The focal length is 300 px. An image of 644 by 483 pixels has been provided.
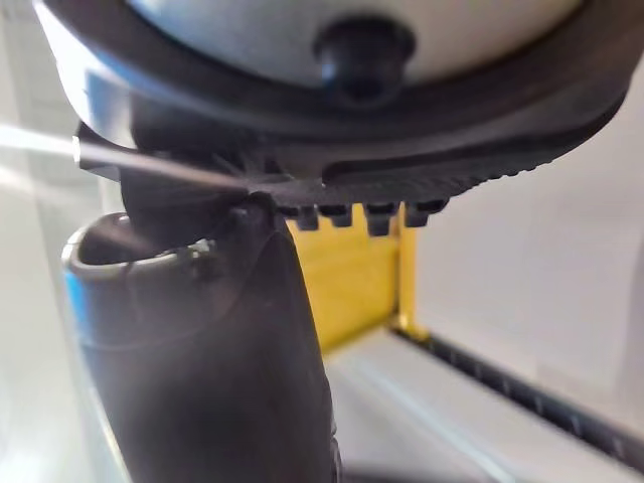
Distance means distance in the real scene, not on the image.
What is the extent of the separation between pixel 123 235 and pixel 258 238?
0.029 meters

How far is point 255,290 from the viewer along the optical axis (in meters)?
0.068

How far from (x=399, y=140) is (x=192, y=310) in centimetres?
5.3

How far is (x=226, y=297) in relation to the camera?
0.064 m

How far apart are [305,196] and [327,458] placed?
7.5cm

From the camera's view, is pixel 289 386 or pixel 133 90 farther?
pixel 289 386

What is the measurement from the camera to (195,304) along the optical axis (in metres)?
0.061

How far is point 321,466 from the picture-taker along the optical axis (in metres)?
0.085

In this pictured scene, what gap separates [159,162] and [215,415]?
0.054 metres

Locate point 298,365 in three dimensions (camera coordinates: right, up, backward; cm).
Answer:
(-0.8, -3.0, -7.7)

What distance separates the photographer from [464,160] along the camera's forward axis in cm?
6.6

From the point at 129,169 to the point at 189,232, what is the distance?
0.058 feet

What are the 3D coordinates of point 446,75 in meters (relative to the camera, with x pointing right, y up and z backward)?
(0.021, 0.030, -0.053)

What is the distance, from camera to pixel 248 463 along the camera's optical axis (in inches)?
2.76

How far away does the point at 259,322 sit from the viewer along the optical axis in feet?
0.225

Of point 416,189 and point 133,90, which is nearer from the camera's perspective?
point 133,90

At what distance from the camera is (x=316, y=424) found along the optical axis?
0.083 m

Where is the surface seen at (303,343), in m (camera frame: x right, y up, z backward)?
(-0.007, -0.025, -0.079)

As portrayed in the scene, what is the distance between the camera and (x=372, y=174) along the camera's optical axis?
6.9cm

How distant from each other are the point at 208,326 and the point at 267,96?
0.046 metres

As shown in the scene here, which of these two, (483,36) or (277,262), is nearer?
(483,36)
